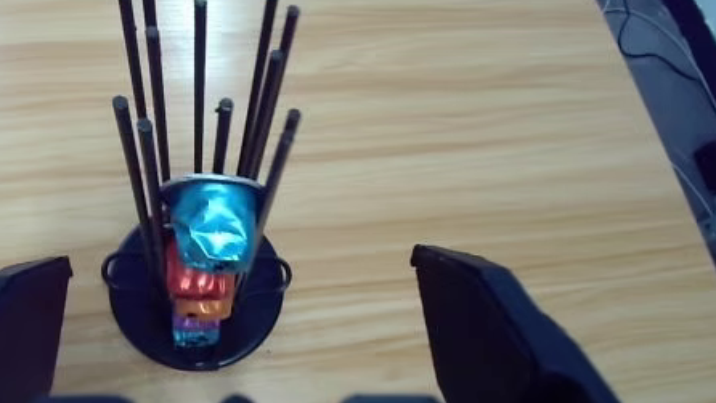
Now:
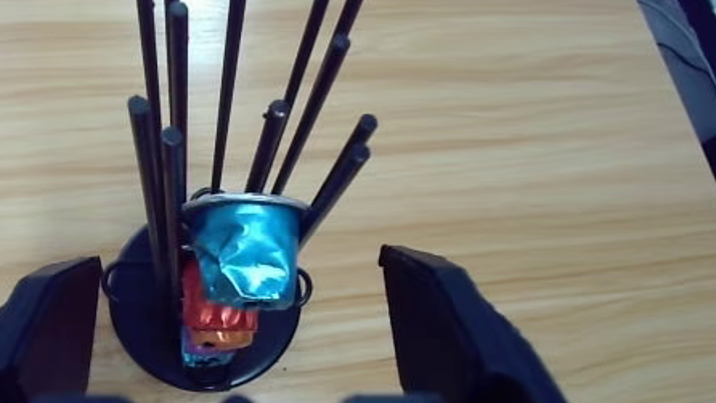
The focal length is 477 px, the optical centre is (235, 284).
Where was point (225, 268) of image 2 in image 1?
[194, 235]
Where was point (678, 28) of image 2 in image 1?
[670, 38]
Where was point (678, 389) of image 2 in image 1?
[639, 371]
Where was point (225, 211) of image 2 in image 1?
[194, 189]
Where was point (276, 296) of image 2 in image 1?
[236, 257]
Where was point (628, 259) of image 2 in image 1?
[591, 252]
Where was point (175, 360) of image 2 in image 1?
[168, 341]
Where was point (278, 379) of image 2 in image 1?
[263, 360]
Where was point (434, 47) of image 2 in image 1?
[408, 60]
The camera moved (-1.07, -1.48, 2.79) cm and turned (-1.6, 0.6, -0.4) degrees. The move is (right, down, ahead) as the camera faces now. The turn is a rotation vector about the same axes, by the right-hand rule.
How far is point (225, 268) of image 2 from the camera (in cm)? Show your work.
Match in image 1: (194, 235)
Lens distortion: small
With the camera's turn undone = (194, 235) rotated by (1.6, -0.6, 0.4) degrees = (189, 221)
Shift in y = 221 − 268 = -47 px
Pixels from centre = 221 − 284 = -63 px
Depth = (focal length × move down − pixels from centre × move ahead) / shift = (477 × (-1.48) − (-63) × 2.79) / (-47) = (-705.96 − (-175.77)) / (-47) = -530.19 / (-47) = 11.3 cm
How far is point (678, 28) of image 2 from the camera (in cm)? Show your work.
Match in image 1: (670, 38)
Lens distortion: too large to triangulate
Depth by eye ≈ 150.7 cm
